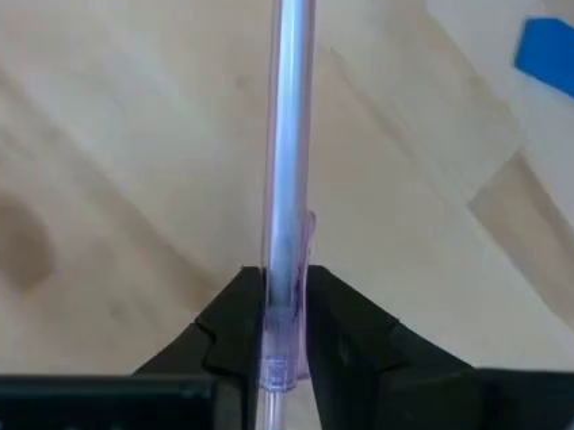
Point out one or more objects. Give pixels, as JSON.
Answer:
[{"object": "clear purple pen", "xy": [291, 157]}]

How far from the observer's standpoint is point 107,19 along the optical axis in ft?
0.412

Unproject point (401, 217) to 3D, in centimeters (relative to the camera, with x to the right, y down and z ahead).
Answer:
(3.8, 0.1, 15.0)

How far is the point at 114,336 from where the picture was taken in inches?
4.71

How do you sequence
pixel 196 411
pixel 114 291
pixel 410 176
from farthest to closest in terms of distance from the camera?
pixel 410 176 > pixel 114 291 > pixel 196 411

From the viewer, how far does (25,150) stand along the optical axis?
0.116 m

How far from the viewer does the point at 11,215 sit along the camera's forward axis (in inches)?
4.48

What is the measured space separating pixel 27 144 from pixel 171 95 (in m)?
0.043

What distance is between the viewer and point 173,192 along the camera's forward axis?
5.02 inches

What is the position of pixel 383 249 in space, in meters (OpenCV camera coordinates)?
(0.031, 0.011, 0.147)

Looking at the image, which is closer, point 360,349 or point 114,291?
point 360,349

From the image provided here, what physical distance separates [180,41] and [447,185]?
0.100m

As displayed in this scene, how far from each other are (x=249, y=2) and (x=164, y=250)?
8.3cm

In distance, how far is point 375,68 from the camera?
15.1 cm

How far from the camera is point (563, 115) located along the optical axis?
17.3cm

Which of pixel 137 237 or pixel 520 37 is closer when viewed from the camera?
pixel 137 237

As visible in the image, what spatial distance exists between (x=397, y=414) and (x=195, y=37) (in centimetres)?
11.8

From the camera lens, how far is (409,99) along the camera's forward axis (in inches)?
6.05
